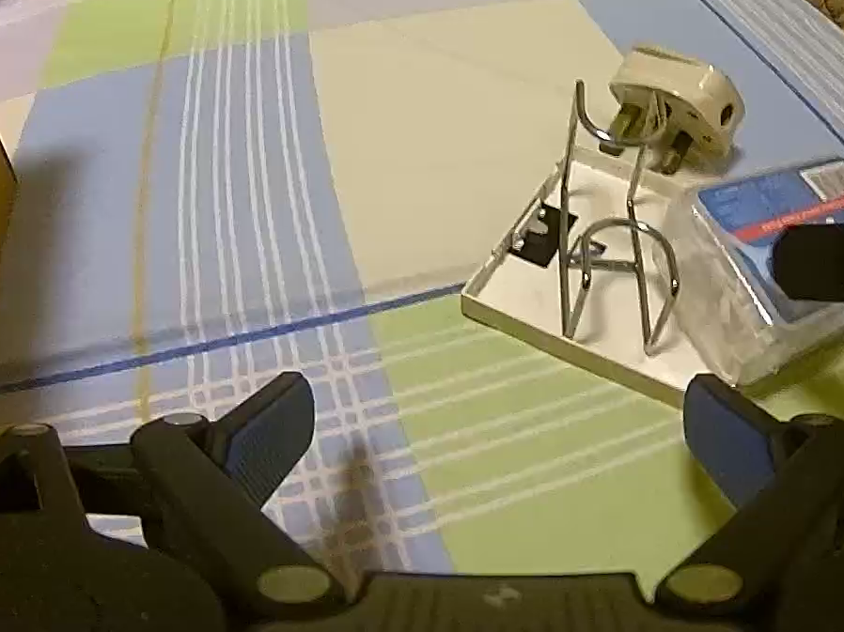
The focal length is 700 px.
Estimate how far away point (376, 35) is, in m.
0.33
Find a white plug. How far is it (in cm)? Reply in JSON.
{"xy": [703, 107], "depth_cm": 24.1}
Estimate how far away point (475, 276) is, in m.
0.22
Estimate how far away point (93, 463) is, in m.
0.09
